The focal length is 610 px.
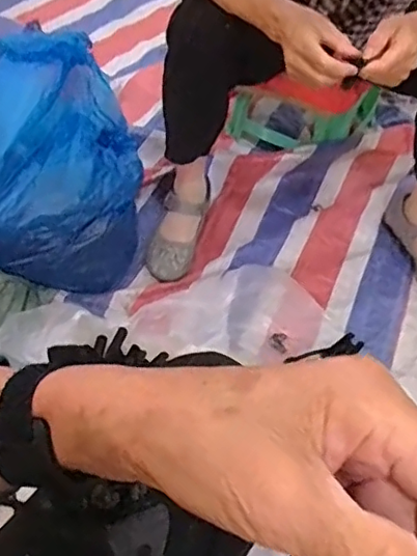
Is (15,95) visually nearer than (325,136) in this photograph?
Yes

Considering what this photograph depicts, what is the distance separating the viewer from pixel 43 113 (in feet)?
3.31

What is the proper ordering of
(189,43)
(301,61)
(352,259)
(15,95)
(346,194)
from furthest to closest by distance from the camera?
(346,194) > (352,259) > (15,95) > (189,43) > (301,61)

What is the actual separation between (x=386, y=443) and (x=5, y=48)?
1.09 meters

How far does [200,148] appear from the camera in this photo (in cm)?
105.1

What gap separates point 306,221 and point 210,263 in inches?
8.26

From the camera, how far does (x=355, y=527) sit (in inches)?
6.77

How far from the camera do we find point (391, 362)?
41.83 inches

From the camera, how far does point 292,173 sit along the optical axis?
4.272 ft

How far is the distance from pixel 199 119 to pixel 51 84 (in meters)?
0.26

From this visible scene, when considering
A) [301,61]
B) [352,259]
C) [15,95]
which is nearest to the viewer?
[301,61]

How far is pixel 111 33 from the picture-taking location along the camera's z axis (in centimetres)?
171.8

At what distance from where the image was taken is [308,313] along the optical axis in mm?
1095

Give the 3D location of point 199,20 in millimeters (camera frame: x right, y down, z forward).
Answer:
(-14, -373, 887)

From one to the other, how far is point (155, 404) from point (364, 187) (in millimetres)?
1186

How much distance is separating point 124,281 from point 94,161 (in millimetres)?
251

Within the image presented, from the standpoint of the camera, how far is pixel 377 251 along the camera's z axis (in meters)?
1.21

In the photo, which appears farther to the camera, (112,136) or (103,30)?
(103,30)

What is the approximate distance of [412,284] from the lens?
1171mm

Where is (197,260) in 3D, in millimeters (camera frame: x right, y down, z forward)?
(-22, -32, 1148)

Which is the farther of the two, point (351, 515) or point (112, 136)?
point (112, 136)

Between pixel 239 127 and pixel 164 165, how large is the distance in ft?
0.71

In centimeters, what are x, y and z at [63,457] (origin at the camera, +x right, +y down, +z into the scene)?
(-5.6, 6.9, 23.1)
